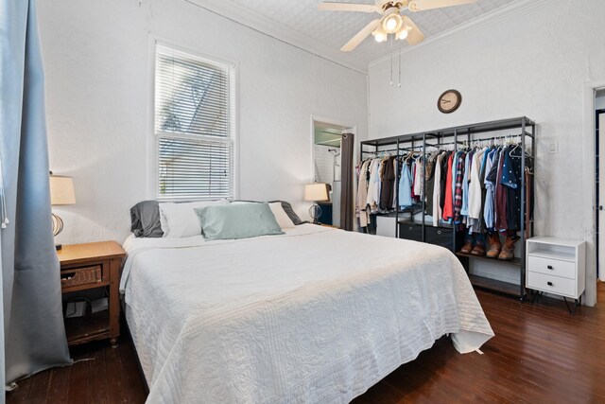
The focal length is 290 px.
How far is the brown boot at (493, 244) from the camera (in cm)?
312.9
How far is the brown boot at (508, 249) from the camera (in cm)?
304.9
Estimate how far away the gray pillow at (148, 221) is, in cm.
252.0
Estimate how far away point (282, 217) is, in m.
3.039
